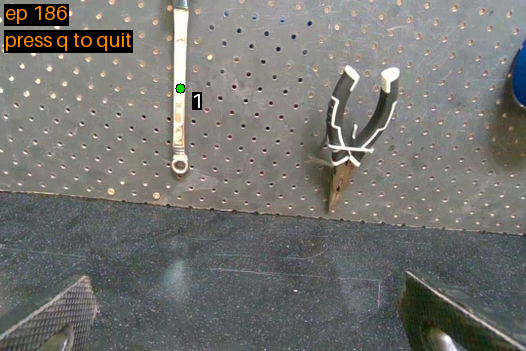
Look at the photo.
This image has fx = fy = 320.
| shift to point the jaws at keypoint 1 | left 74mm, then up 12mm |
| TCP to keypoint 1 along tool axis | 246mm |
